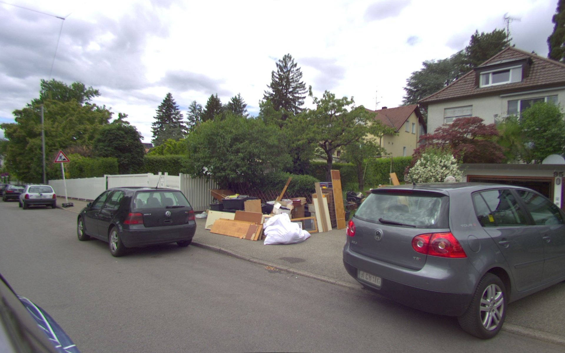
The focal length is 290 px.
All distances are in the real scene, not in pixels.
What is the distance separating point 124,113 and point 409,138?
38.1 meters

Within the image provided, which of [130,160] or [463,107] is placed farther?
[130,160]

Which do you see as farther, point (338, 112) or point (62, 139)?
point (62, 139)

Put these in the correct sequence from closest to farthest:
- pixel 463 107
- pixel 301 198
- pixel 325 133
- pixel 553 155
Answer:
pixel 301 198, pixel 325 133, pixel 553 155, pixel 463 107

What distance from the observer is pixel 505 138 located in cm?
1473

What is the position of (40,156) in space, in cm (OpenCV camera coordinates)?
(-2519, -194, 3117)

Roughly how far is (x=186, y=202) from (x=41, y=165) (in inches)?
1326

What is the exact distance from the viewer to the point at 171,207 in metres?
6.25

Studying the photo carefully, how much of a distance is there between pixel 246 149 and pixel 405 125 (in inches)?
1288

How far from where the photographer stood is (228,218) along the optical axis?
27.4 ft

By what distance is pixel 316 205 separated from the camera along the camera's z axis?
27.4ft

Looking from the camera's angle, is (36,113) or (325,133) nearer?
(325,133)

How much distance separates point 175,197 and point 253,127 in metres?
4.77

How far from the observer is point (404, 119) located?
36449 millimetres

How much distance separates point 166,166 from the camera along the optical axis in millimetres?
40146

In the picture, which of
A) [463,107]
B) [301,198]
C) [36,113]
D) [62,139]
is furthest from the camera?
[36,113]

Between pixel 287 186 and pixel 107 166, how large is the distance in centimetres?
1615

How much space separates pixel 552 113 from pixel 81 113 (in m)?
42.2

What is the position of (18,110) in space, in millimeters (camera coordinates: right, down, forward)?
(-29612, -7233, 33418)

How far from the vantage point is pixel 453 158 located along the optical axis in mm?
10334

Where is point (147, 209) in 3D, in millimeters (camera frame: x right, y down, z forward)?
(-2649, 681, 5968)

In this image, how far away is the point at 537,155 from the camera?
15.8 metres

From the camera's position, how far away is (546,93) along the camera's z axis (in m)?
19.4
